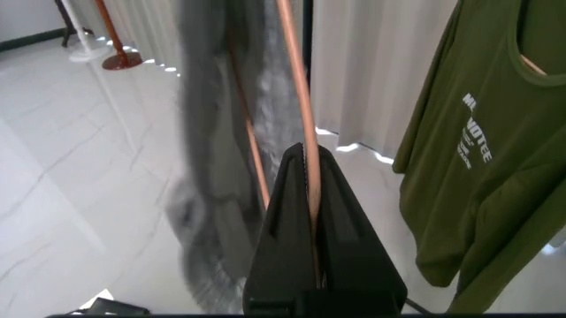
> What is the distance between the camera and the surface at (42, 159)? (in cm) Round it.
Approximately 167 cm
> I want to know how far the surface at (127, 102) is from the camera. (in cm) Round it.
Approximately 220 cm
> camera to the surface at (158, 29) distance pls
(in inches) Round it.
Approximately 91 in
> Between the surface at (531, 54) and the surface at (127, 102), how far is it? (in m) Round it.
Approximately 2.40 m
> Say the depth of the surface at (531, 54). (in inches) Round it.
Approximately 14 in
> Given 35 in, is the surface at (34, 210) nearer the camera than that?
No
